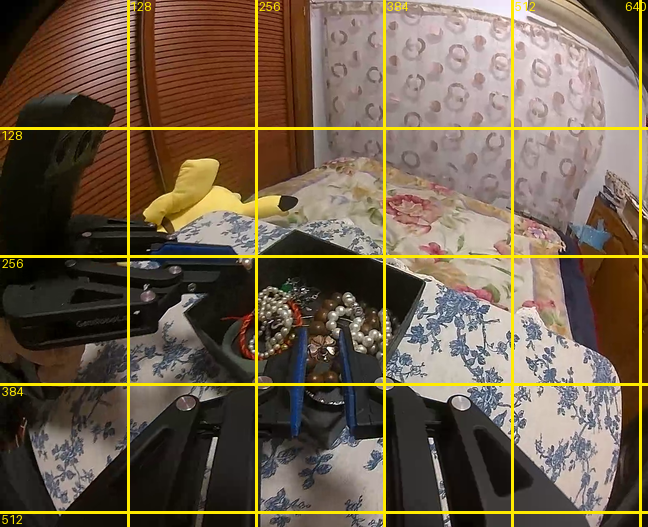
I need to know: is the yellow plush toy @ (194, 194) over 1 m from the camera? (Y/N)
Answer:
N
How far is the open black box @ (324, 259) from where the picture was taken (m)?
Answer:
0.220
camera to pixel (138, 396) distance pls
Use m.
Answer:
0.155
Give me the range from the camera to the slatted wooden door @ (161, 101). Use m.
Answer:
0.534
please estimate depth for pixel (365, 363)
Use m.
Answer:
0.092
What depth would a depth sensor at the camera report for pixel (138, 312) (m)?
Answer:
0.082
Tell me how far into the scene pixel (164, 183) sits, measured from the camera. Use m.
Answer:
0.691
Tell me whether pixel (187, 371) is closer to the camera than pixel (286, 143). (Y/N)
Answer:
Y
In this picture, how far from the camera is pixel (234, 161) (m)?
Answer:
0.926
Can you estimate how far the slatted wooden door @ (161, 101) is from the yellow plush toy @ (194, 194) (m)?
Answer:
0.403
